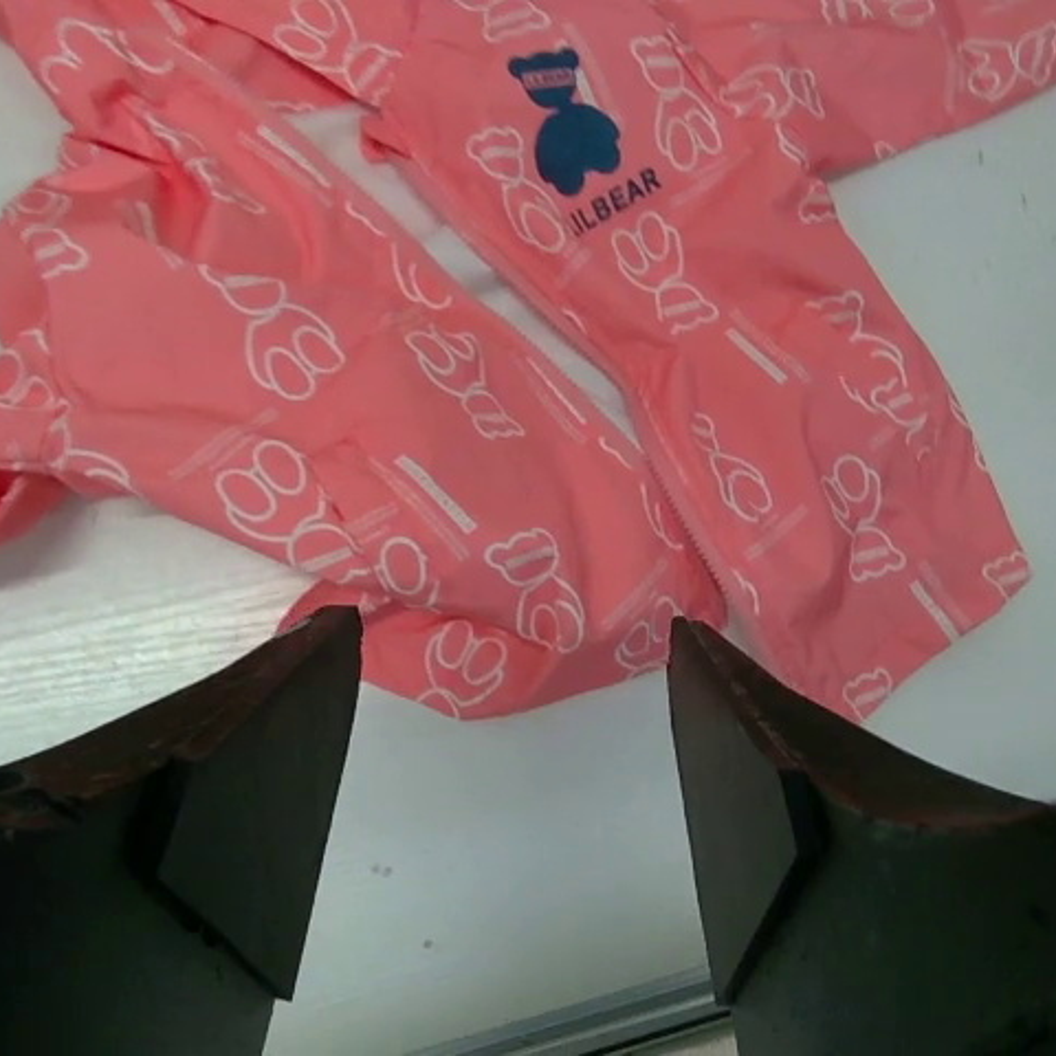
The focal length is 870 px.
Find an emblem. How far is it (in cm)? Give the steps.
Position in the image: (562, 122)
Endpoints: (551, 51), (587, 181)
Span in the image = sqrt((587 - 551)^2 + (181 - 51)^2) = 135 px
Real span: about 6.5 cm
Distance = focal length * real span / span in the image = 870 * 6.5 / 135 = 41.9 cm
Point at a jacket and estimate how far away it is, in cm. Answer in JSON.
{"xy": [500, 397], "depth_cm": 40.0}
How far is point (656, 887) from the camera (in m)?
0.423
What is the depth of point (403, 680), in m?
0.409
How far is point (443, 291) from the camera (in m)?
0.421
